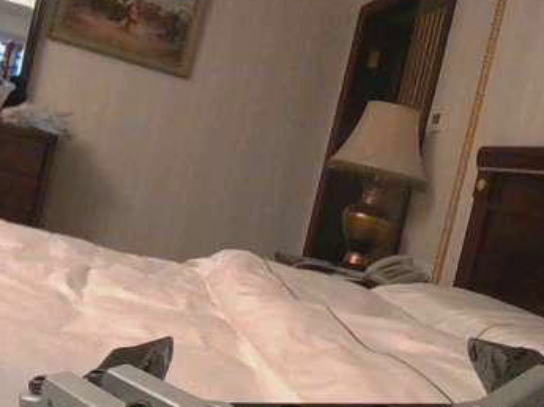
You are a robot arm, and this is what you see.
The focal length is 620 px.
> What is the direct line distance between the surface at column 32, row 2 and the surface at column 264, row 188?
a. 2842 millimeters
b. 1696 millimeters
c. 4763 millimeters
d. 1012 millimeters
b.
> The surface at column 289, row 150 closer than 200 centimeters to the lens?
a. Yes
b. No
b.
